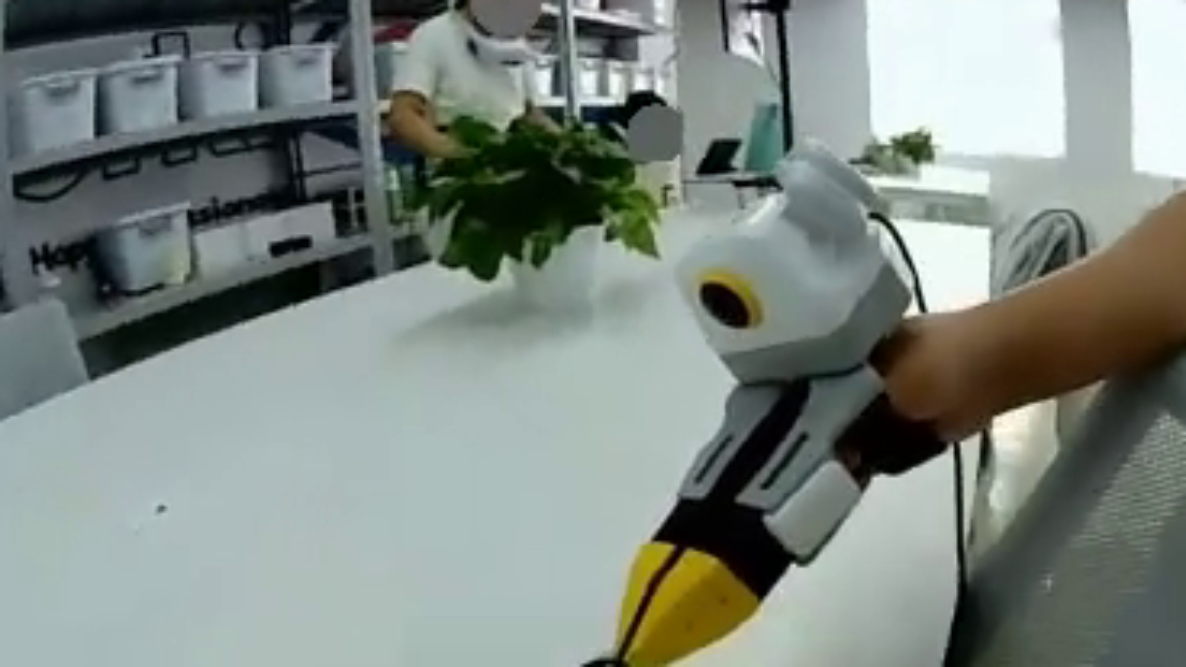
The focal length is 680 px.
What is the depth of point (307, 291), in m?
2.858
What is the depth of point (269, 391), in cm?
77.8
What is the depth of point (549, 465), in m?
0.558
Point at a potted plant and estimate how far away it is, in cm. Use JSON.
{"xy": [539, 194], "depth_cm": 90.4}
